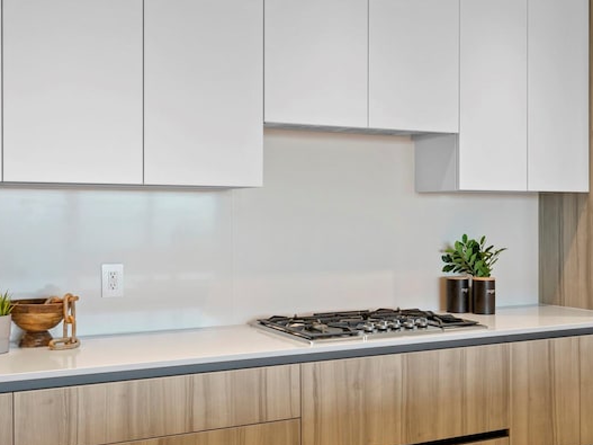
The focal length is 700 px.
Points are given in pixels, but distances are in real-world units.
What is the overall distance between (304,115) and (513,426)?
1.39 meters

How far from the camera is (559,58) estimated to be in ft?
10.1

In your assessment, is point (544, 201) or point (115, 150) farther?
point (544, 201)

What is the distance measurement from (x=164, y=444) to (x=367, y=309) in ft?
4.01

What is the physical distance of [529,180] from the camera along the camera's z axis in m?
2.99

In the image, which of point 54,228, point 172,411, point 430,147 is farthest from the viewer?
point 430,147

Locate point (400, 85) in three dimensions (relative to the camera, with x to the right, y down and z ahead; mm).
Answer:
(396, -526, 2691)

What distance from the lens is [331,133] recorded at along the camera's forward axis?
2.92 m

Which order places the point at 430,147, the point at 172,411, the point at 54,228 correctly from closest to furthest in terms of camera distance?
the point at 172,411, the point at 54,228, the point at 430,147

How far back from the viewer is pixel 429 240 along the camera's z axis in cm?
316

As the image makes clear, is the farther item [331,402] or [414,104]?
[414,104]

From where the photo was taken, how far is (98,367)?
1957 millimetres

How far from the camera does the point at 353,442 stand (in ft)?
7.61

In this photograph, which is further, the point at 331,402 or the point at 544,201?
the point at 544,201

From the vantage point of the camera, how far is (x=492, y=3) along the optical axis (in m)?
2.91

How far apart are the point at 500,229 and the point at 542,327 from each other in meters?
0.73

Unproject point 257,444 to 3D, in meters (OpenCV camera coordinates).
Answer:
(-0.12, 0.68, 2.16)

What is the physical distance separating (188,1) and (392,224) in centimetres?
130

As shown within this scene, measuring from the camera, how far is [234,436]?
6.98 ft

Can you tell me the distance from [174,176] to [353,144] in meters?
0.95

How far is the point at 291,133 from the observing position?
2839 mm

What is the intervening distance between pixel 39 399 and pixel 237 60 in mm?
1250

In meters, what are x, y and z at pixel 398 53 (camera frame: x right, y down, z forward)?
(0.39, -0.65, 2.69)
